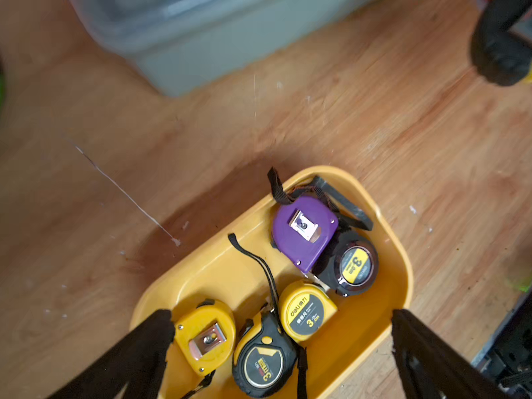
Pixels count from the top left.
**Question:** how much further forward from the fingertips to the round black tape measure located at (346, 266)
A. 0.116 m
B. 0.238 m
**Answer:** A

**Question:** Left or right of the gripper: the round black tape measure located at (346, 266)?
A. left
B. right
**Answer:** B

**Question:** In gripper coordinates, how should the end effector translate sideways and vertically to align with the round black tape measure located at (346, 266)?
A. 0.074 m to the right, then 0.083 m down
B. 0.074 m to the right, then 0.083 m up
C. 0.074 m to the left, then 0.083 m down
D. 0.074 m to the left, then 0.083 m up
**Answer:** A

